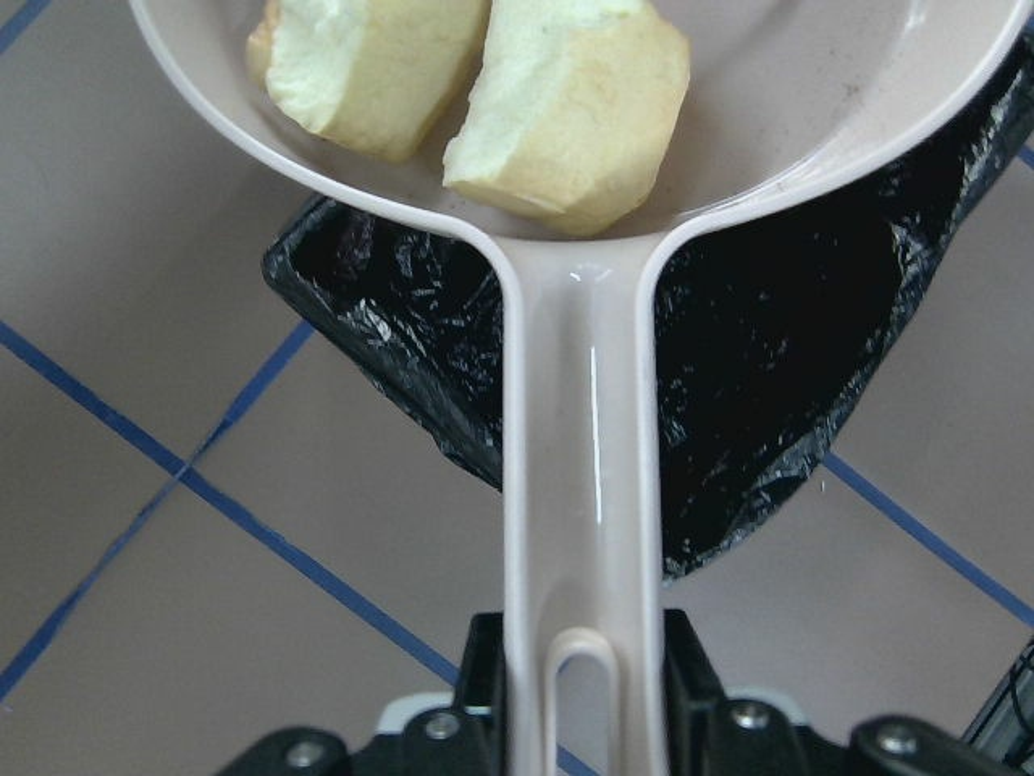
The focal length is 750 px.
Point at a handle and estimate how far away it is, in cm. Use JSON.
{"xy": [579, 411], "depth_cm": 14.6}
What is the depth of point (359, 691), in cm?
42.4
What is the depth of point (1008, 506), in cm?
46.2
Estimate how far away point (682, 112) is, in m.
0.210
